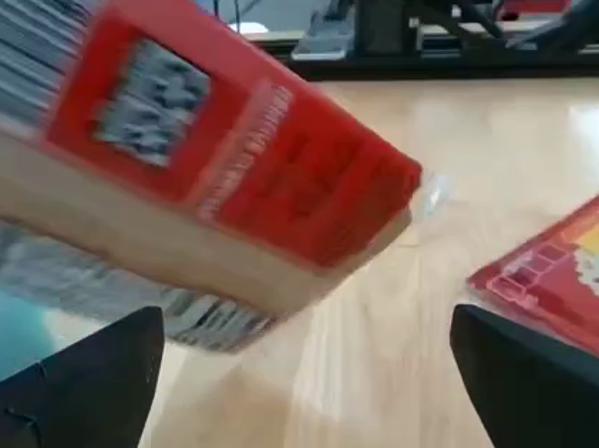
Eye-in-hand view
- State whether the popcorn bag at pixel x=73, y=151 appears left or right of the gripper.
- Left
